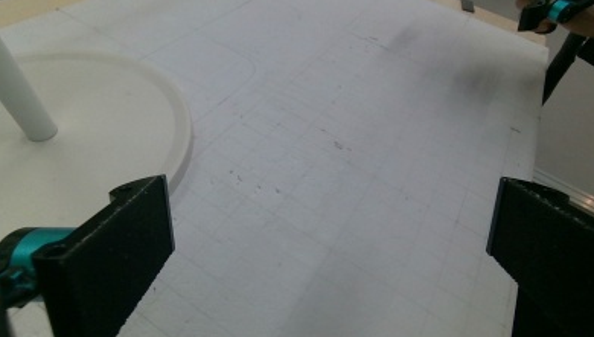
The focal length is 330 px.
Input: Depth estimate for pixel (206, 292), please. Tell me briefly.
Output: The camera is separated from pixel (206, 292) by 19.5 centimeters.
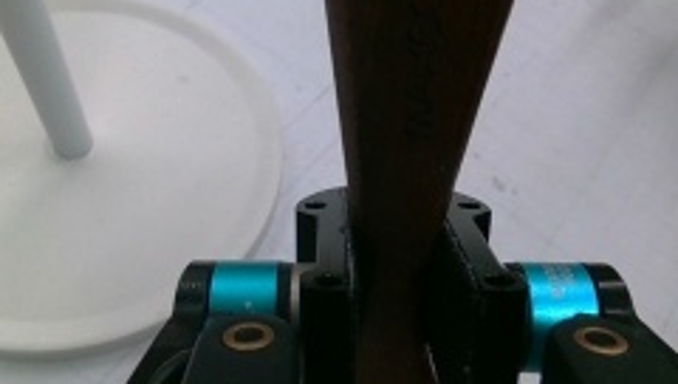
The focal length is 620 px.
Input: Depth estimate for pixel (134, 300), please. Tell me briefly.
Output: The camera is separated from pixel (134, 300) by 26.5 centimeters.
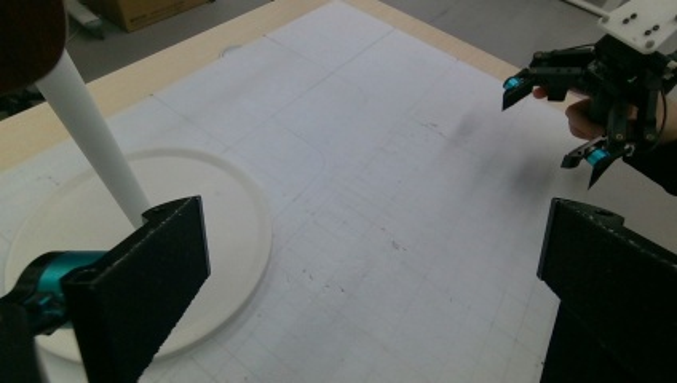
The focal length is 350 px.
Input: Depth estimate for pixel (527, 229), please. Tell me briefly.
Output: The camera is separated from pixel (527, 229) by 38.9 centimeters.
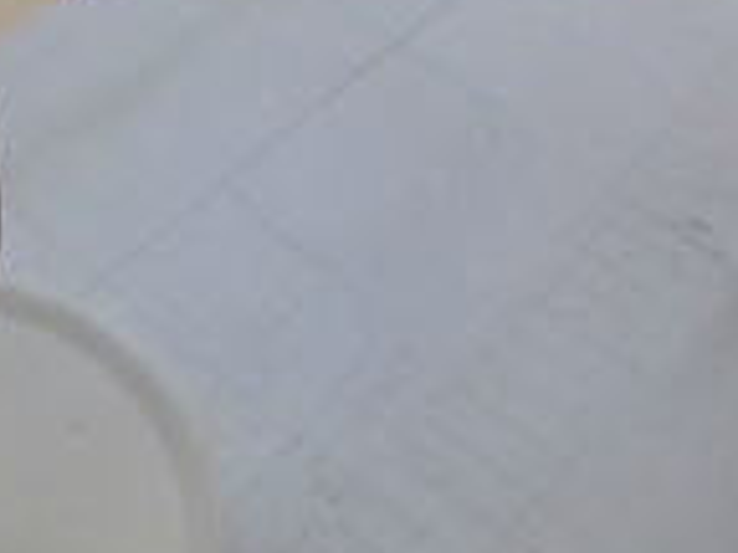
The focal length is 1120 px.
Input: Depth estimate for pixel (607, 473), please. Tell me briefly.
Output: The camera is separated from pixel (607, 473) by 43.2 centimeters.
